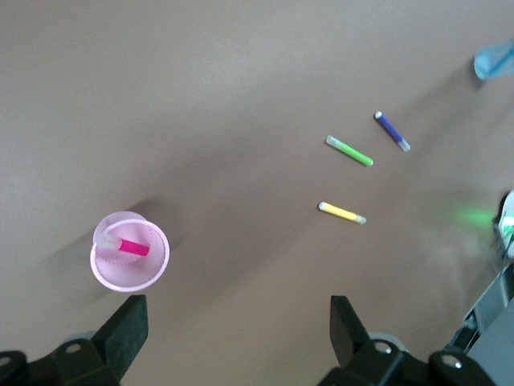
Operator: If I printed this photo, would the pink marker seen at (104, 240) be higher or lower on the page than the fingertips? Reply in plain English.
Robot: The pink marker seen at (104, 240) is higher in the photo.
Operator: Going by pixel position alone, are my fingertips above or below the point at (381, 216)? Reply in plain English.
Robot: The fingertips appear below the point at (381, 216) in the picture.
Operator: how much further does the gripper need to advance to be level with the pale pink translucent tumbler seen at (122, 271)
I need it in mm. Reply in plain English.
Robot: Along the tool axis, the pale pink translucent tumbler seen at (122, 271) sits beyond the tool tip by 263mm.
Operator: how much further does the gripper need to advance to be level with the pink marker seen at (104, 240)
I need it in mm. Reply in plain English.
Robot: Along the tool axis, the pink marker seen at (104, 240) sits beyond the tool tip by 184mm.
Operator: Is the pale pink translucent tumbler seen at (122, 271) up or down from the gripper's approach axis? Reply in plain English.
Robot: In gripper coordinates, pointing straight at the pale pink translucent tumbler seen at (122, 271) requires the gripper to move down.
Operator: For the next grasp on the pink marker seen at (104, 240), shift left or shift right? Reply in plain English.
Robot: For alignment with the pink marker seen at (104, 240), the direction of travel is left.
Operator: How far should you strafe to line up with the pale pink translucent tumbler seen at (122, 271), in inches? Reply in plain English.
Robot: Taken left-right from the claw, the pale pink translucent tumbler seen at (122, 271) is located 7.1in left.
